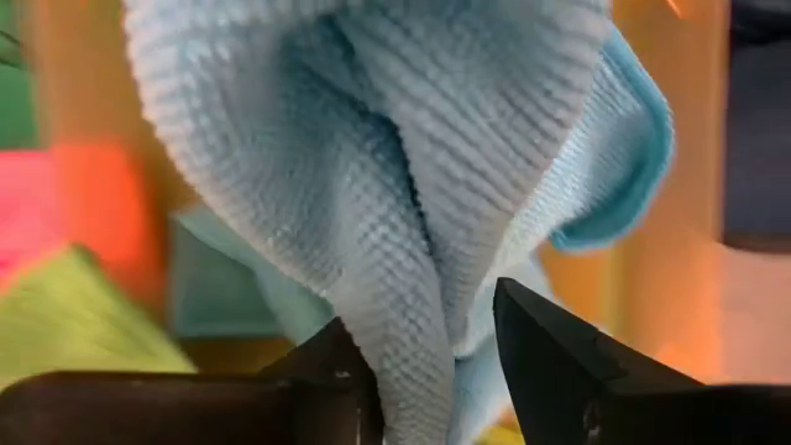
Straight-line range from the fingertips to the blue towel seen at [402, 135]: 55 mm.
